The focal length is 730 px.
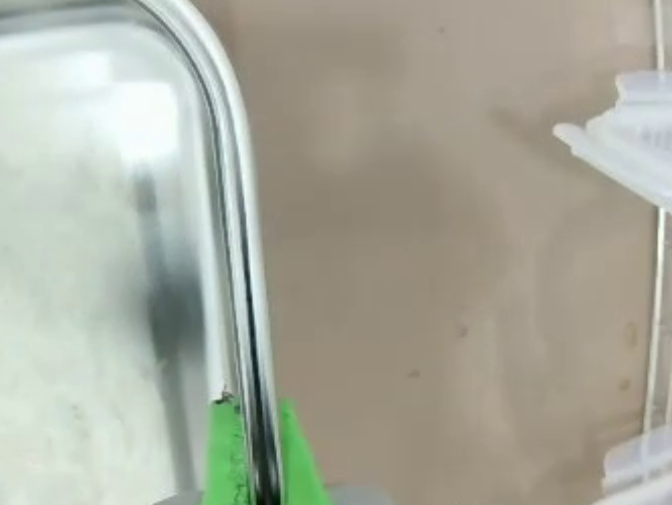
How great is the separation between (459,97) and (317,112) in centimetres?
5.7

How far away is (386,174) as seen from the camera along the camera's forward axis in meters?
0.29

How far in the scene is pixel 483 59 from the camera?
11.36 inches

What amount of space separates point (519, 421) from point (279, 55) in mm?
183

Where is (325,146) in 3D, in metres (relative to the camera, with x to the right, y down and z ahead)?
(-0.004, -0.042, 0.289)

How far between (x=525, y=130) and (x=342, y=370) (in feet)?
0.41

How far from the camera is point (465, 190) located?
29.3cm

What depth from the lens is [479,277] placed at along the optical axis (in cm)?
29.7

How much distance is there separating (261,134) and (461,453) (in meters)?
0.16

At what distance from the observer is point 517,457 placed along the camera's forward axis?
305mm

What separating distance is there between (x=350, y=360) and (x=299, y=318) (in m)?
0.03

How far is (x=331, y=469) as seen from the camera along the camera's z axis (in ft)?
0.99

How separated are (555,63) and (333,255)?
0.401 feet

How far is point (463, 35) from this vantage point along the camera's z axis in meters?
0.29

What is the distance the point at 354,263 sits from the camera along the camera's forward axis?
0.966 ft

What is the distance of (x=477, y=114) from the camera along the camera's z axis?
291 millimetres

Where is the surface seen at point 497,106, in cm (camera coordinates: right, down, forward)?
(6.6, -6.0, 29.1)

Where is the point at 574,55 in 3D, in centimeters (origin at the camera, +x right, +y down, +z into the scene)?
(10.0, -8.3, 29.0)
